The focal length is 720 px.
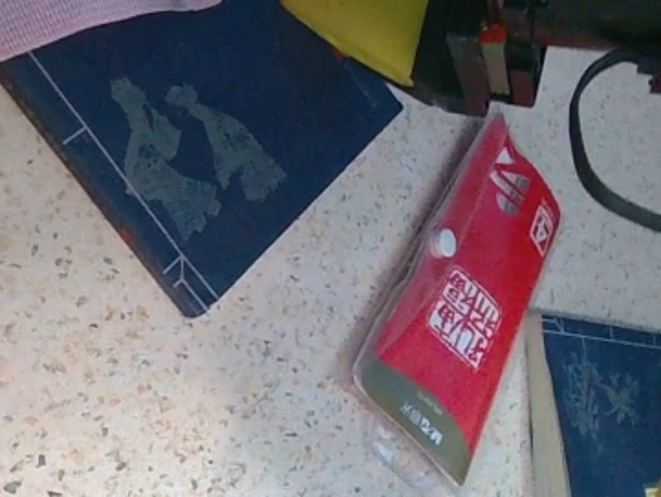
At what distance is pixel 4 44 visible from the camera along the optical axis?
19.7 centimetres

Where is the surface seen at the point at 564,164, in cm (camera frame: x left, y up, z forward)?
(-13.2, 4.8, 41.0)

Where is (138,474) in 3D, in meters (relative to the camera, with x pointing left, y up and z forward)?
(0.058, -0.068, 0.212)

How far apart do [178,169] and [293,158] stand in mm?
49

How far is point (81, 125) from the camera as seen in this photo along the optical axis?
0.21 meters

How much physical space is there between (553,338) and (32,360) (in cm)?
25.3

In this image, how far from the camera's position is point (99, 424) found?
20.7cm

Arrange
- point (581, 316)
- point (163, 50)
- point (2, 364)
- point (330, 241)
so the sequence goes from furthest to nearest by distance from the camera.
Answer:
point (581, 316)
point (330, 241)
point (163, 50)
point (2, 364)

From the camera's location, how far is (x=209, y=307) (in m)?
0.23

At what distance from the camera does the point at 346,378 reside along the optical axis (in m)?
0.28

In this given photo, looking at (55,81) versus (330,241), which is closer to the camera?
(55,81)

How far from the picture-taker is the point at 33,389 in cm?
19.6

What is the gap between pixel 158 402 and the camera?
0.22m

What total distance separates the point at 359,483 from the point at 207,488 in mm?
67

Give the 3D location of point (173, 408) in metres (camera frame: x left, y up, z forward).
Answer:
(0.050, -0.050, 0.224)

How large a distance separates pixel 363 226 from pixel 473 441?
10.3 cm

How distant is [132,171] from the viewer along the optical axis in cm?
21.8

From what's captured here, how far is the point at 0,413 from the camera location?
18.9 cm

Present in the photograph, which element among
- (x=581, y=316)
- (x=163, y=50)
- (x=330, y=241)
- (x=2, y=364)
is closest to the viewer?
(x=2, y=364)

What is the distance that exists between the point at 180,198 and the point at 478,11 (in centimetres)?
10.6

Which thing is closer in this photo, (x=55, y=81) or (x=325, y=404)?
(x=55, y=81)

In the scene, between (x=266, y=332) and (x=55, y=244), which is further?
(x=266, y=332)

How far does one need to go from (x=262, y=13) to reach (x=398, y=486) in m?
0.19
